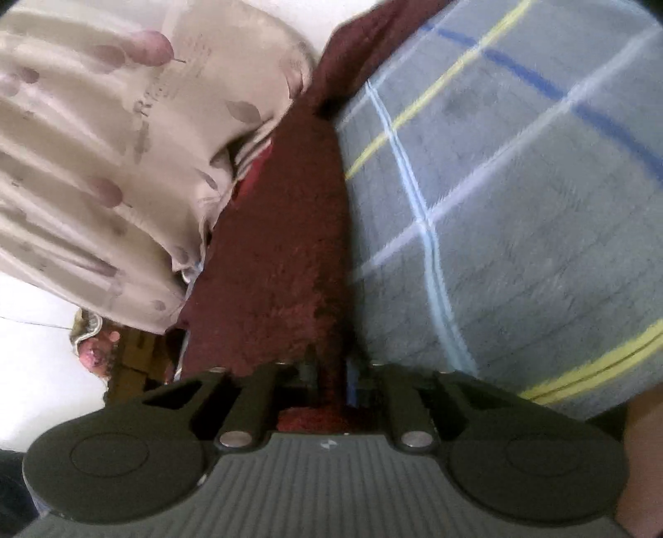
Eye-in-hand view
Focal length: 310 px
(1) From the camera's point of view, is the plaid blanket located at [517, 206] or the spot at [241, 118] farther away?
Solution: the spot at [241, 118]
(2) Give me the direct distance from the plaid blanket located at [517, 206] to the beige patterned cloth located at [103, 145].
Solution: 92.2cm
(3) Does the spot at [569, 185] sit beyond the 6cm mark from the camera? Answer yes or no.
Solution: yes
(4) Please report the distance between the lens and the beige patterned cloth located at [103, 145].
Solution: 62.0cm
(5) How far back from the lens is the spot at [147, 314]?
Solution: 129.0cm
(6) Depth reading at the spot at [455, 233]?
Solution: 14.3cm
(7) How far from the camera would you say the spot at [484, 203] is?
Solution: 13.2cm
